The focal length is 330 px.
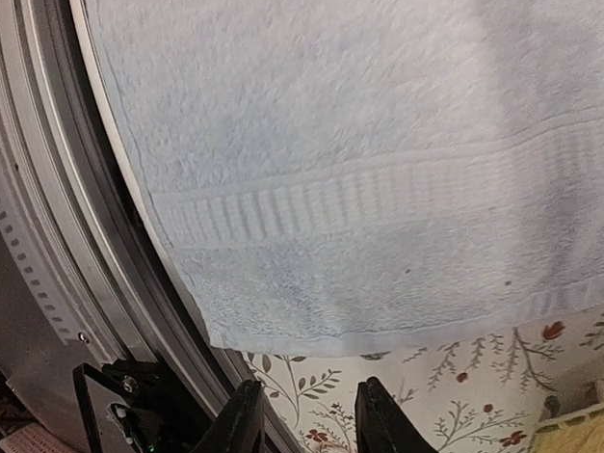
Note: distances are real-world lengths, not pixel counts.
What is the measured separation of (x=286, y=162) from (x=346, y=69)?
3.8 centimetres

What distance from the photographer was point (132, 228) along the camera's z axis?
15.4 cm

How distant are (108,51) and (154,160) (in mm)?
53

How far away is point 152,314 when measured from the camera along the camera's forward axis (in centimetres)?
16.5

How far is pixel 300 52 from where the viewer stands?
3.77 inches

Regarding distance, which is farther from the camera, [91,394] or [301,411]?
[91,394]

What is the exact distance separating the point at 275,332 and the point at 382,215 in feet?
0.24

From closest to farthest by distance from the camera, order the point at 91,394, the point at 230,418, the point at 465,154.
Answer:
the point at 230,418 < the point at 465,154 < the point at 91,394

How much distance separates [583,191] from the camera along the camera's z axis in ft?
0.29

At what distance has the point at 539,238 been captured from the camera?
10.1cm

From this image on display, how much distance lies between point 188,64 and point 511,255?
139 millimetres

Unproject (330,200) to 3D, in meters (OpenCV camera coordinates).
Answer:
(0.010, -0.009, 0.114)

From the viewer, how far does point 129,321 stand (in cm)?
17.1

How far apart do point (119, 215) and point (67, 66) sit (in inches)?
3.30

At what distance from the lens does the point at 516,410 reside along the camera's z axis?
13.9 cm

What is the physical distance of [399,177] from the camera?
0.347 ft

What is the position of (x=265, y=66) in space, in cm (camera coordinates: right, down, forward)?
(-1.2, -5.3, 10.0)

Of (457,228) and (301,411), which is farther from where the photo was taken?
(301,411)

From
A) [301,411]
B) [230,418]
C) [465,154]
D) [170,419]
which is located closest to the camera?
[230,418]

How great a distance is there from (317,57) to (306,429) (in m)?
0.20

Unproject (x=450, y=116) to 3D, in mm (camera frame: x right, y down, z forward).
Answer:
(47, -35, 93)

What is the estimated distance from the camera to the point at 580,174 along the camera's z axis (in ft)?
0.29

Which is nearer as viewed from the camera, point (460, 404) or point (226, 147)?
point (226, 147)
